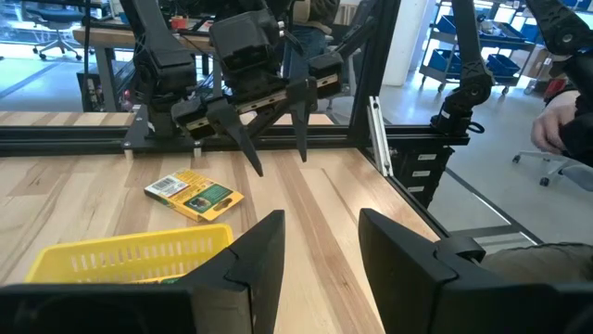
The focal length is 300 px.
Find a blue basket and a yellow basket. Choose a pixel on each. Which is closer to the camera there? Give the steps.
Blue basket: at (503, 68), depth: about 456.8 cm
Yellow basket: at (139, 256), depth: about 27.1 cm
Depths: 27.1 < 456.8
Closer to the camera: yellow basket
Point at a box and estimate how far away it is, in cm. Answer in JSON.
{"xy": [183, 190], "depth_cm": 41.0}
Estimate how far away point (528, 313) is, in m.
0.039
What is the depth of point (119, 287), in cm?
3.5
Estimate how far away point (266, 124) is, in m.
0.546
